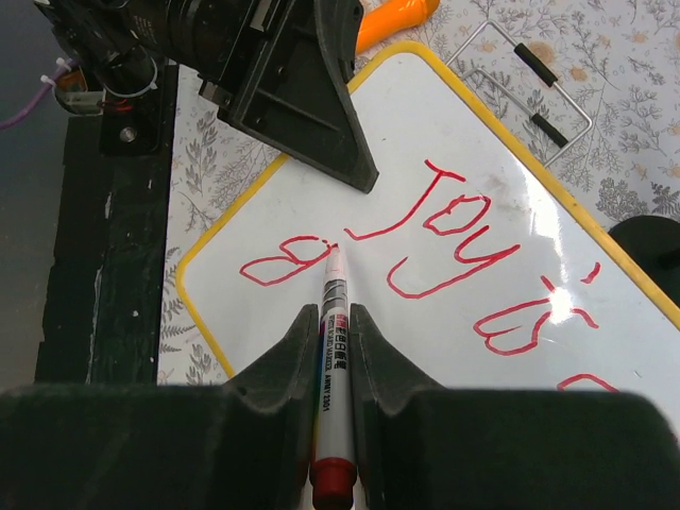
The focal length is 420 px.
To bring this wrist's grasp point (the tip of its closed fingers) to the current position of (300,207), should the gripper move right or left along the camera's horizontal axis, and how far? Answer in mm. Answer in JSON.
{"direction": "left", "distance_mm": 22}

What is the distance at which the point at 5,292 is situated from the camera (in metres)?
0.44

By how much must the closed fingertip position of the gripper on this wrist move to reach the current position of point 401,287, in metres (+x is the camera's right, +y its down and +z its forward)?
(0.033, -0.005, 0.069)

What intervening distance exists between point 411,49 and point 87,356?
0.42m

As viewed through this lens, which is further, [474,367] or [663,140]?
[663,140]

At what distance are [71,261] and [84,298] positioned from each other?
0.04 m

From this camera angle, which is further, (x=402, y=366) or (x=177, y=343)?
(x=177, y=343)

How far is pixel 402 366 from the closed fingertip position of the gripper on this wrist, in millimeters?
60

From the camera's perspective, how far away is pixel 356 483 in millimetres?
80

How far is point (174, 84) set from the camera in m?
0.52

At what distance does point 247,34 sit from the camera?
0.720ft

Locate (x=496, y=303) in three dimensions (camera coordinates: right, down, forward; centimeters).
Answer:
(7.5, 2.1, 20.0)

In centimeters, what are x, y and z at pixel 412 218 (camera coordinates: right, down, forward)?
(3.8, -2.1, 21.7)

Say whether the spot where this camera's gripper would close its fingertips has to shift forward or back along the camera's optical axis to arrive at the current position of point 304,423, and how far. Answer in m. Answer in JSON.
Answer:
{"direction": "back", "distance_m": 0.074}

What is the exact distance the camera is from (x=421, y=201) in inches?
8.46

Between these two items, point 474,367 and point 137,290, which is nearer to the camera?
point 474,367

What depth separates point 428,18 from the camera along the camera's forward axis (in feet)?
1.79

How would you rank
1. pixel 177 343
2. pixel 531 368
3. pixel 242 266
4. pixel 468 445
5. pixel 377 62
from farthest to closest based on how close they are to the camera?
1. pixel 177 343
2. pixel 242 266
3. pixel 377 62
4. pixel 531 368
5. pixel 468 445

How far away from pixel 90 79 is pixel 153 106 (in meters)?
0.10

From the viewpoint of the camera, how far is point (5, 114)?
0.50 meters

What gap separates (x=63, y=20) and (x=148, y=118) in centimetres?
13.0

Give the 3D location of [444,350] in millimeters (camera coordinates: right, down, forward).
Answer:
(52, 45, 208)

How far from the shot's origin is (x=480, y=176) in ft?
0.67

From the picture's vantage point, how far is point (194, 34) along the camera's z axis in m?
0.24

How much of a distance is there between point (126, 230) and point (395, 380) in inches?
18.00

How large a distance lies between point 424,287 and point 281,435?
0.557ft

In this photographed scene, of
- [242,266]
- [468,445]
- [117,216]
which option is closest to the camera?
[468,445]
